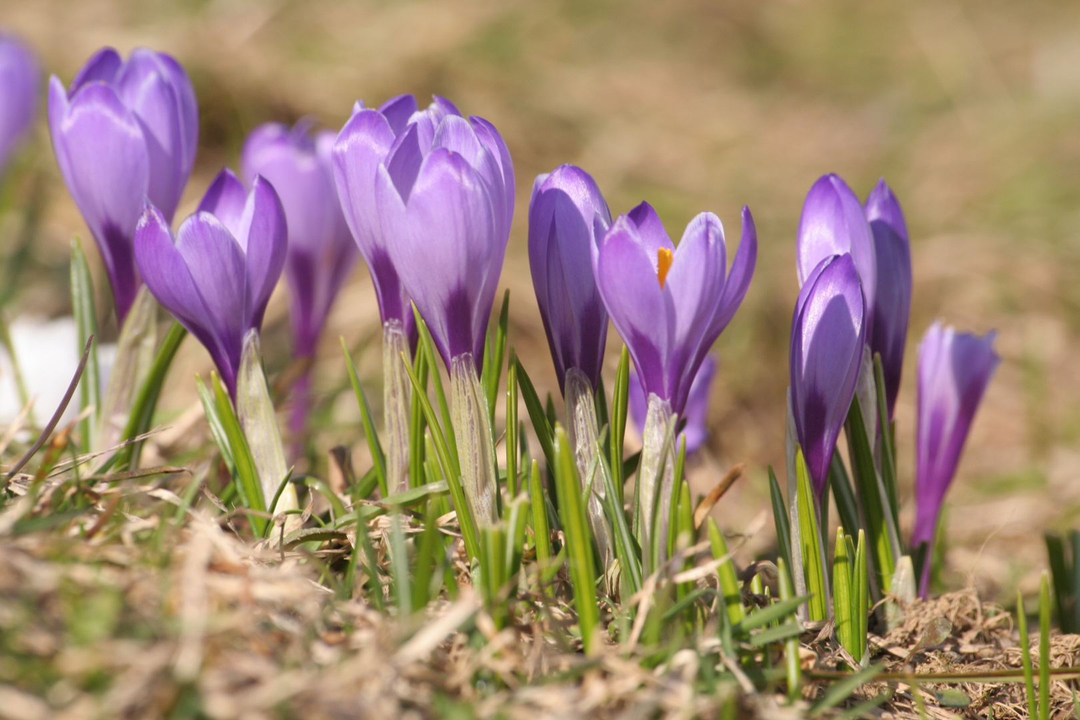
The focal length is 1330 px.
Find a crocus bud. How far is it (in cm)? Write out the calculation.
Position in the image: (125, 149)
Edge pixels: (120, 320), (133, 52)
Size in the image = √((133 - 120)² + (320 - 52)²) = 268 px
Actual size ≈ 6.5 cm
Distance = focal length · actual size / size in the image = 1330 · 6.5 / 268 = 32.3 cm
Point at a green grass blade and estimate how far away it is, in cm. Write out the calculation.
Position in the image: (577, 538)
Edge pixels: (557, 425), (590, 652)
Size in the image = √((590 - 557)² + (652 - 425)²) = 229 px
Actual size ≈ 4.4 cm
Distance = focal length · actual size / size in the image = 1330 · 4.4 / 229 = 25.6 cm
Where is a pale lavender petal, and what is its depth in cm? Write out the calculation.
Position in the image: (103, 174)
Edge pixels: (85, 85), (127, 312)
Size in the image = √((127 - 85)² + (312 - 85)²) = 231 px
Actual size ≈ 5.4 cm
Distance = focal length · actual size / size in the image = 1330 · 5.4 / 231 = 31.1 cm
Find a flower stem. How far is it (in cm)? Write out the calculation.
Position in the image: (588, 457)
Edge pixels: (573, 368), (609, 589)
Size in the image = √((609 - 573)² + (589 - 368)²) = 224 px
Actual size ≈ 4.8 cm
Distance = focal length · actual size / size in the image = 1330 · 4.8 / 224 = 28.5 cm
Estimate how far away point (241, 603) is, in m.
0.241
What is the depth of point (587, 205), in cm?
27.5
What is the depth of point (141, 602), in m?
0.238
